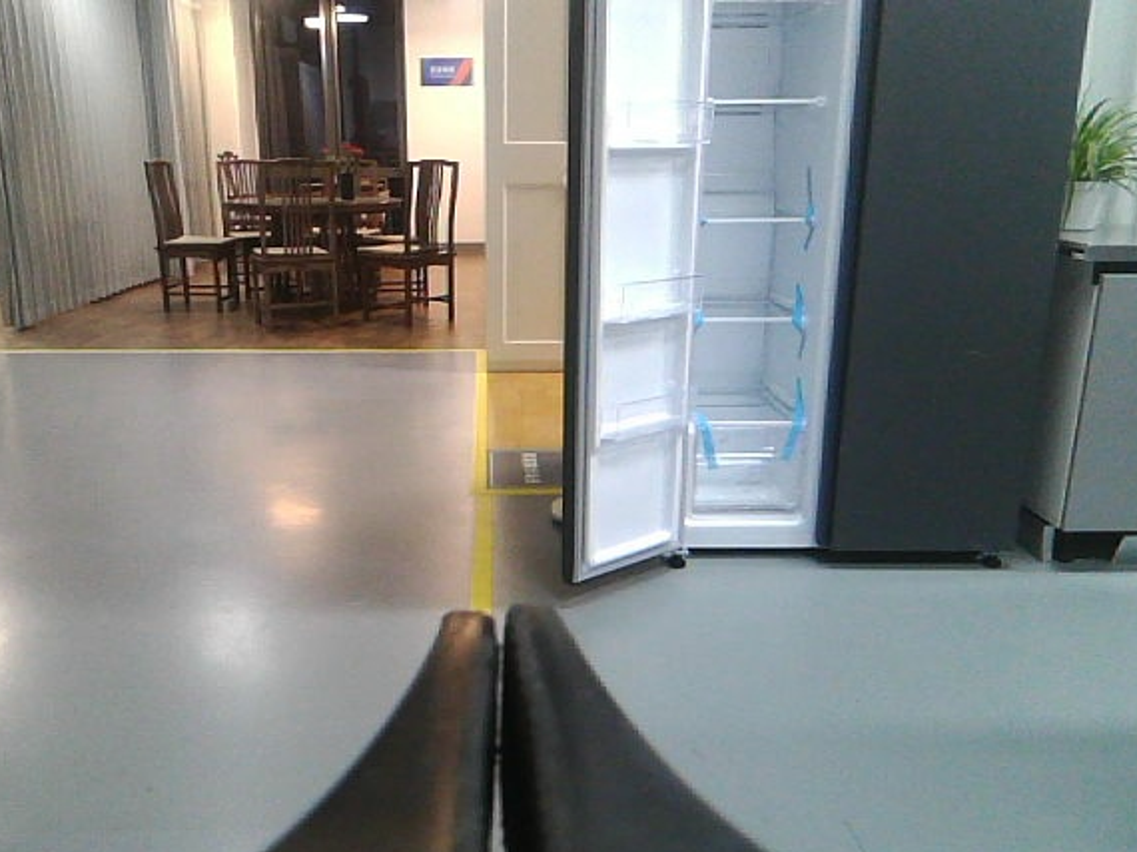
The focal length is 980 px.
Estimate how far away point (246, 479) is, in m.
3.206
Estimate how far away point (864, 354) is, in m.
2.333
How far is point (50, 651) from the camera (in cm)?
208.5
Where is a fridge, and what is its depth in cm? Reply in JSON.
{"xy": [757, 194], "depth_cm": 275.5}
